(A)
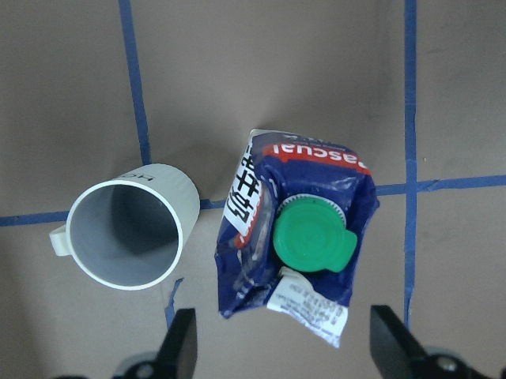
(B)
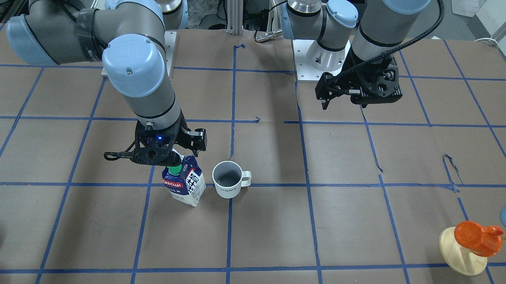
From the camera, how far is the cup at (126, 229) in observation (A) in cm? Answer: ~34.7 cm
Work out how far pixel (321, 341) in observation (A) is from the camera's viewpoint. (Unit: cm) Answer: ~38.5 cm
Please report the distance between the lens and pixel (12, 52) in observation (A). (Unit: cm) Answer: ~32.6 cm
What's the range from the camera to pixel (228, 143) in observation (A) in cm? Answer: ~34.0 cm
